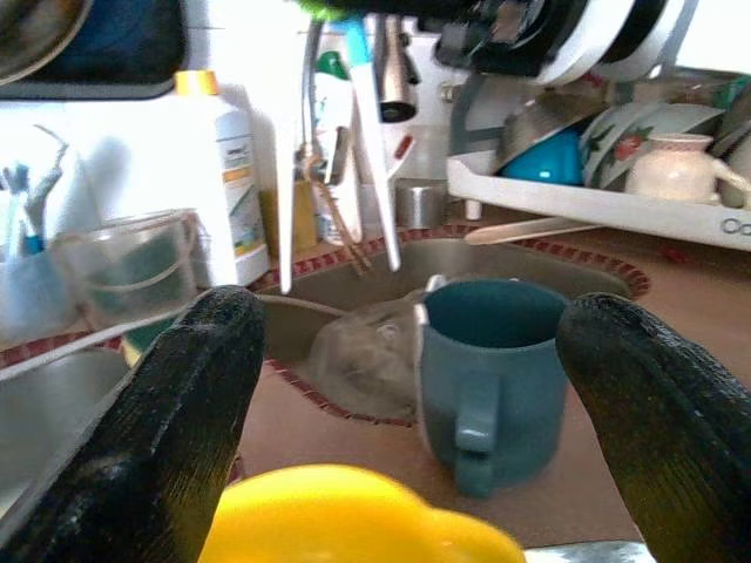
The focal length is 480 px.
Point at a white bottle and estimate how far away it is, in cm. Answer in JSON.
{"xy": [215, 128], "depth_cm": 45.6}
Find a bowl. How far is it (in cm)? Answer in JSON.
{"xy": [554, 112], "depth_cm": 68.9}
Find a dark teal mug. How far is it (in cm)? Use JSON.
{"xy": [491, 375], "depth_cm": 21.2}
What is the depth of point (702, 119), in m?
0.570
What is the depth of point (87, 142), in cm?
47.3
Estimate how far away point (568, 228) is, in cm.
62.4
